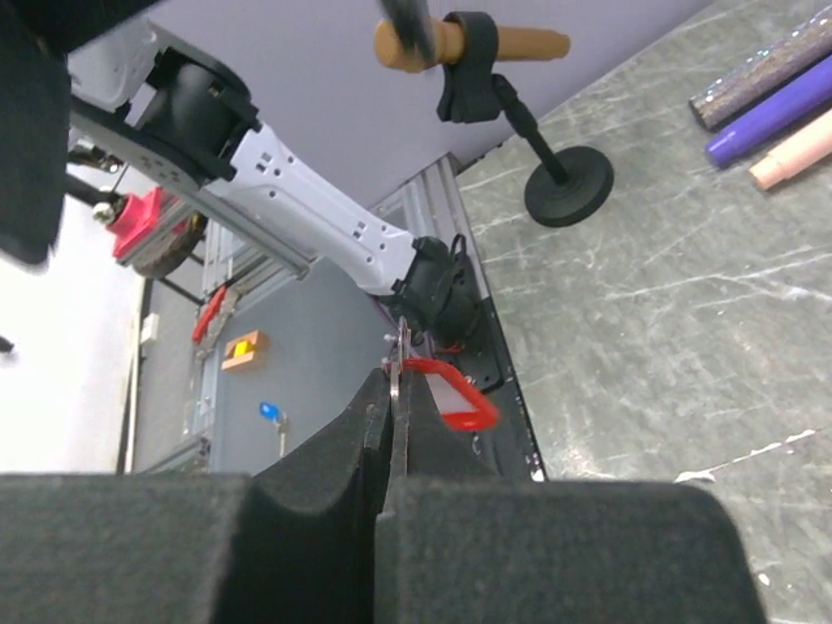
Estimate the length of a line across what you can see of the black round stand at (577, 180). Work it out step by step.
True size ≈ 10.6 cm
Edges: (531, 214), (607, 160)
Size in pixels = √((607 − 531)² + (214 − 160)²) = 93 px
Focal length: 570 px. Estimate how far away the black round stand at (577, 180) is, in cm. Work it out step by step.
Depth = focal length × true size / size in pixels = 570 × 10.6 / 93 = 65.0 cm
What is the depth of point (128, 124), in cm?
39.9
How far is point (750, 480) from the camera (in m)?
0.44
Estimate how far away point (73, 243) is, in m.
2.95
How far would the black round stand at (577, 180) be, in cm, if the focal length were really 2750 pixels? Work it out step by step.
Depth = focal length × true size / size in pixels = 2750 × 10.6 / 93 = 313.4 cm
